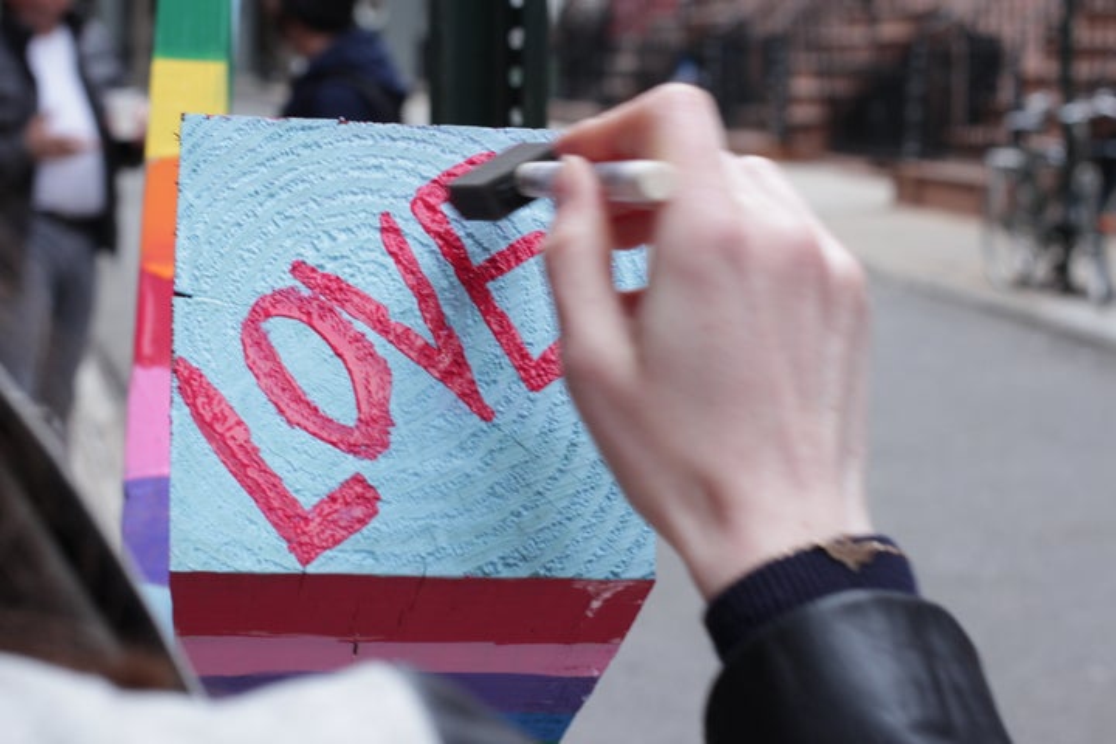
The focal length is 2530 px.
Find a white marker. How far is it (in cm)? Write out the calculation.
Location: (609, 175)
Endpoints: (515, 177), (673, 182)
Apparent size = sqrt((673 - 515)^2 + (182 - 177)^2) = 158 px
Actual size ≈ 5.5 cm
Depth = focal length * actual size / apparent size = 2530 * 5.5 / 158 = 88.1 cm
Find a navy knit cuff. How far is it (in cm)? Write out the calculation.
Location: (797, 589)
Endpoints: (706, 619), (904, 557)
Apparent size = sqrt((904 - 706)^2 + (619 - 557)^2) = 207 px
Actual size ≈ 6.8 cm
Depth = focal length * actual size / apparent size = 2530 * 6.8 / 207 = 83.1 cm
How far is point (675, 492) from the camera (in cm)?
84.1
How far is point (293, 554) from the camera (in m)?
1.034
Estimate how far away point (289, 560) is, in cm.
103.3
